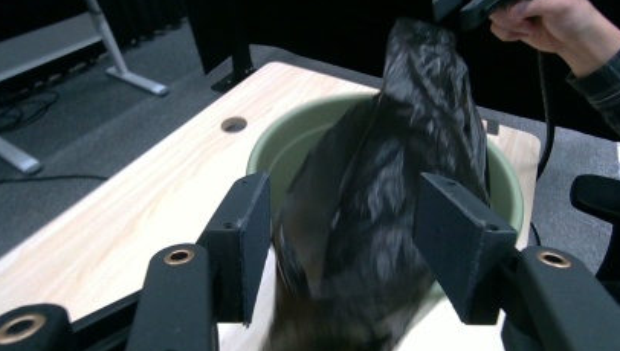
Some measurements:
<question>depth check: the surface at (14, 116) vs the surface at (77, 299), which is farther</question>
<answer>surface at (14, 116)</answer>
<question>How far does the camera sit from the surface at (610, 188) (m)? Just the number.</question>
<answer>0.52</answer>
<question>How much distance separates the camera from the surface at (159, 78) (m)? Just the number.</question>
<answer>2.08</answer>
<question>How far is the surface at (14, 116) to the surface at (46, 57) (m)? Just the number.</question>
<answer>0.39</answer>
<question>please estimate depth for the surface at (46, 57)
Give it in m. Just the number.</question>
<answer>1.92</answer>
<question>Tell me how much more distant the surface at (40, 95) is than the surface at (8, 165). Give it in m. Just the number.</question>
<answer>0.40</answer>
<question>how far between the surface at (8, 165) and the surface at (610, 188)
Give it in m. Just the number.</question>
<answer>2.16</answer>
